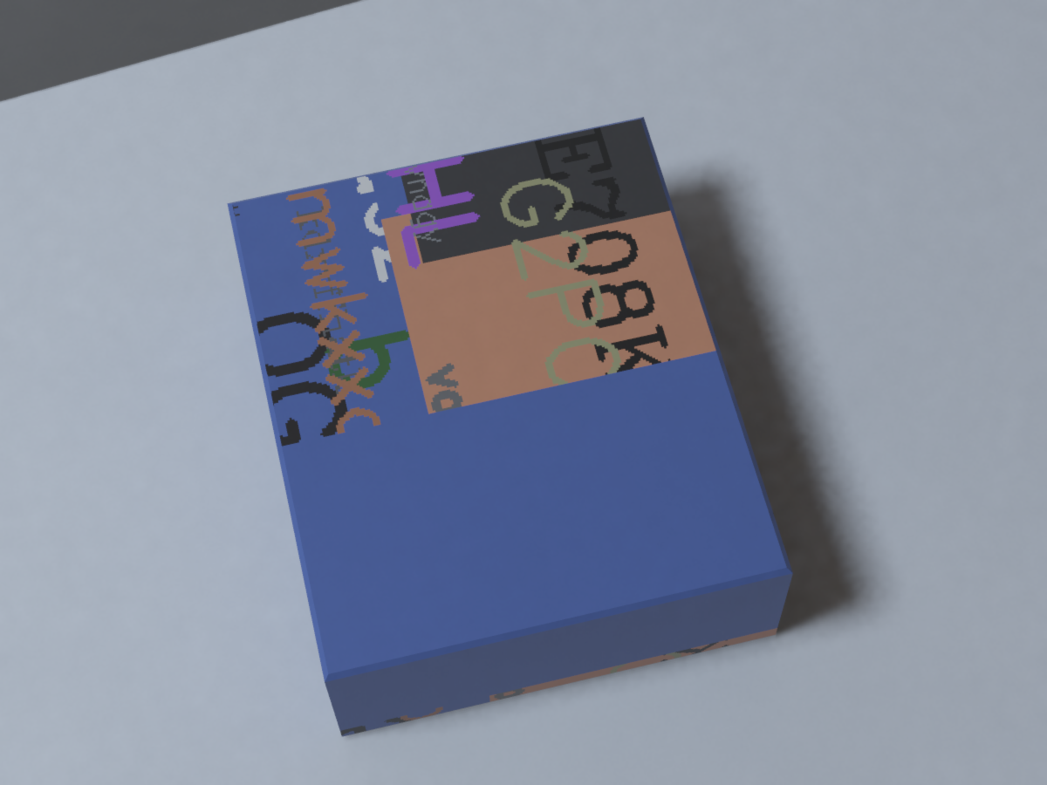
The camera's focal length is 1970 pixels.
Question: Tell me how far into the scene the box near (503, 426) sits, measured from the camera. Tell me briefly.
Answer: The box near (503, 426) is at a depth of 12.0 inches.

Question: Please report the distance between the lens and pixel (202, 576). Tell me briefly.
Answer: Along the camera's viewing axis, pixel (202, 576) is 12.8 inches out.

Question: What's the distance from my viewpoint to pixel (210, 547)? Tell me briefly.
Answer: Pixel (210, 547) appears at a camera distance of 12.9 inches.

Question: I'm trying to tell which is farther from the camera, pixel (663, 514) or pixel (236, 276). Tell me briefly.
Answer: Of pixel (663, 514) and pixel (236, 276), the more remote from the camera is pixel (236, 276).

